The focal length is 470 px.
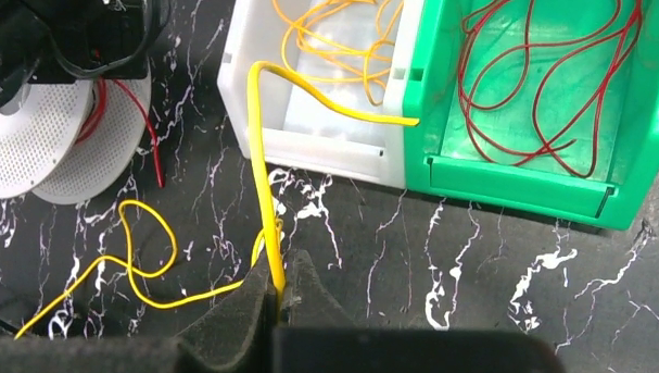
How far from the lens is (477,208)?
0.308m

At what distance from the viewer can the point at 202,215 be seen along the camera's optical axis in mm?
386

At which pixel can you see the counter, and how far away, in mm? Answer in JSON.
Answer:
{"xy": [501, 298], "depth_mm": 296}

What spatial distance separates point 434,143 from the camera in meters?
0.293

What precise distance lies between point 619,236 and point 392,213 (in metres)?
0.135

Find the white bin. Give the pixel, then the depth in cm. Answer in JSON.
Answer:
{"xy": [304, 151], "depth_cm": 31.3}

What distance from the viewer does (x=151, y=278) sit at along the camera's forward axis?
399 mm

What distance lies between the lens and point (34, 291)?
0.452 meters

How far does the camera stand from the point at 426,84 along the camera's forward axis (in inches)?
9.86

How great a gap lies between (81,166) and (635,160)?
1.438 feet

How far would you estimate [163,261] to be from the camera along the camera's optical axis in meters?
0.396

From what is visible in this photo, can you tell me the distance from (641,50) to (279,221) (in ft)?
0.818

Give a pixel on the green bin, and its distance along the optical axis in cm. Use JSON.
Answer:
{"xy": [521, 184], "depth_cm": 25.9}

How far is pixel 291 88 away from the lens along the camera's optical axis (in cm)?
36.3

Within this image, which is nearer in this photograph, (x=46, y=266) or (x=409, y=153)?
(x=409, y=153)

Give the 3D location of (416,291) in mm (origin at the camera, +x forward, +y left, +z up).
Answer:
(316, -58, -71)

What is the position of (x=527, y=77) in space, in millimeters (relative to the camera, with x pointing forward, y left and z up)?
(301, -123, 67)

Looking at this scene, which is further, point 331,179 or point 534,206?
point 331,179

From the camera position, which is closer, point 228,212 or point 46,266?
point 228,212

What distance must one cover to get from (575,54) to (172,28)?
1.058 feet
